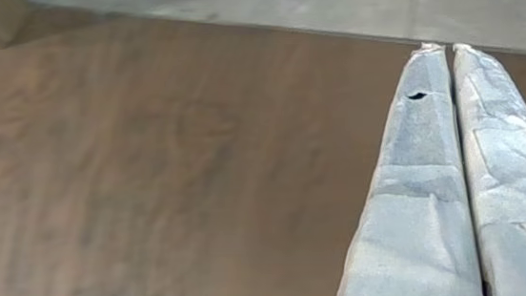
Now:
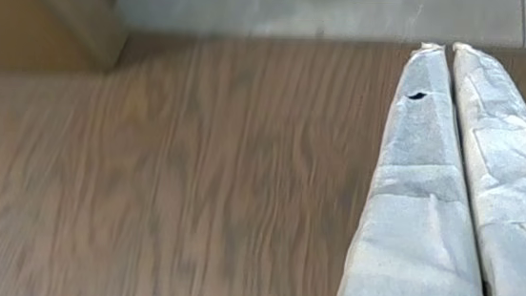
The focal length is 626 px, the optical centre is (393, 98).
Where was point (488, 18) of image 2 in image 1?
[378, 11]
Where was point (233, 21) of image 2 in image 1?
[133, 2]
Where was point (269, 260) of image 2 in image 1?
[126, 232]
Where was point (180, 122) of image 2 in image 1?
[66, 97]
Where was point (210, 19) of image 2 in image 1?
out of view
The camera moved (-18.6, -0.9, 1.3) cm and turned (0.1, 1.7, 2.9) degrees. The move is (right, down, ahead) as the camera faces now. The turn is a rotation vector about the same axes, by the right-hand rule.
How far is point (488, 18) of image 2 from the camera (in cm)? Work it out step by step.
Same point in image 1: (378, 11)
Lens distortion: small
With the camera's turn undone = (378, 11) rotated by (-0.1, -1.7, -2.9) degrees = (355, 13)
Disparity in x = 355 - 488 = -133 px
Pixels from centre = 355 - 393 = -38 px
Depth = (focal length * move right - pixels from centre * move ahead) / disparity = (626 * (-18.6) - (-38) * 1.3) / (-133) = (-11643.6 - (-49.4)) / (-133) = -11594.2 / (-133) = 87.2 cm
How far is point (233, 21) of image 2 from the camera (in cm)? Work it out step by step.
Same point in image 1: (133, 2)
Lens distortion: small
With the camera's turn undone = (133, 2) rotated by (-0.1, -1.7, -2.9) degrees = (106, 16)
Disparity in x = 106 - 233 = -127 px
Pixels from centre = 106 - 393 = -287 px
Depth = (focal length * move right - pixels from centre * move ahead) / disparity = (626 * (-18.6) - (-287) * 1.3) / (-127) = (-11643.6 - (-373.1)) / (-127) = -11270.5 / (-127) = 88.7 cm
